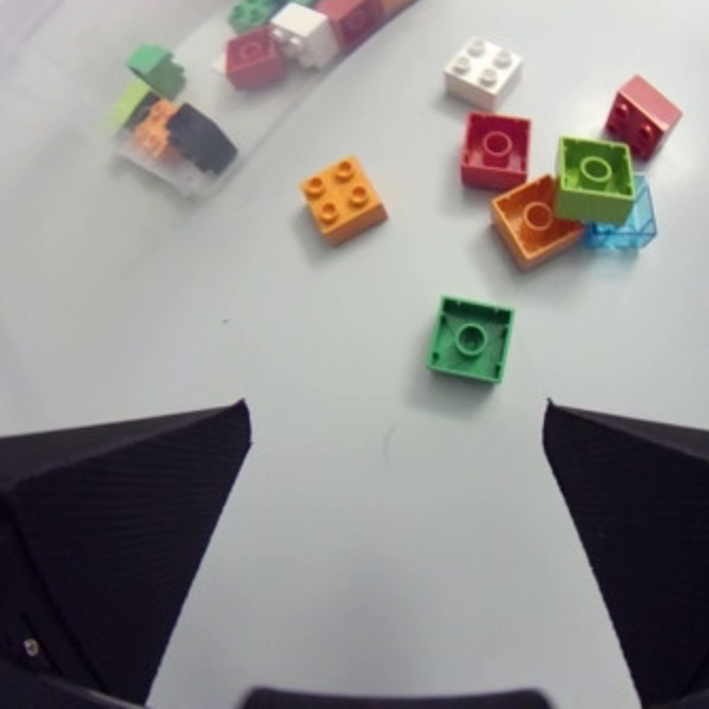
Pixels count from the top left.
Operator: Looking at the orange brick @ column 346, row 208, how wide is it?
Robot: Probably around 3.0 cm.
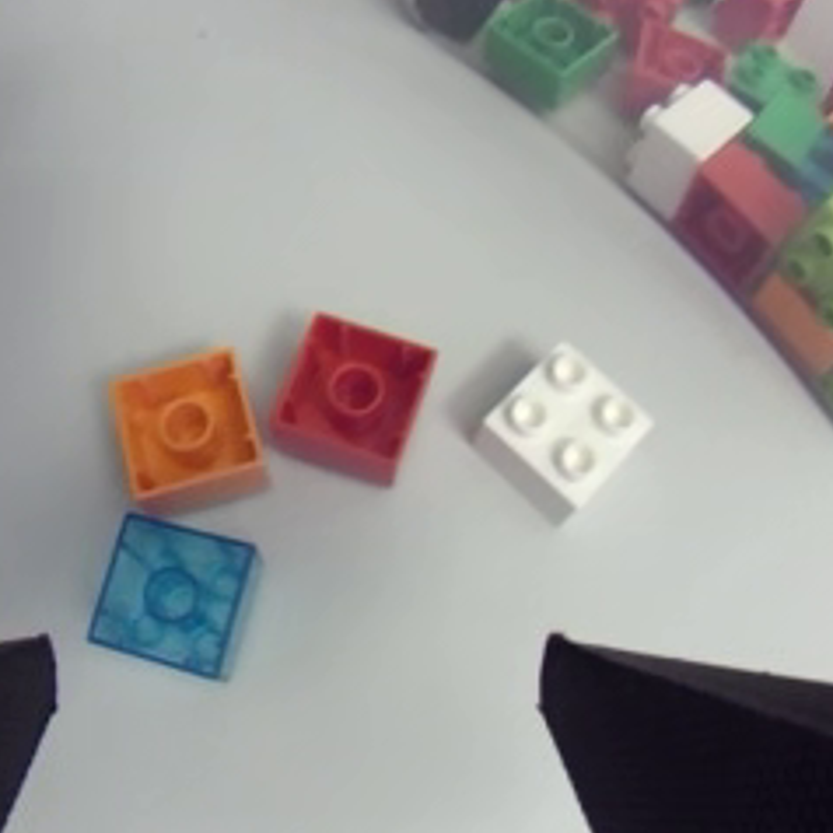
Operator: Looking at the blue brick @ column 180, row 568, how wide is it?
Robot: Probably around 3.3 cm.
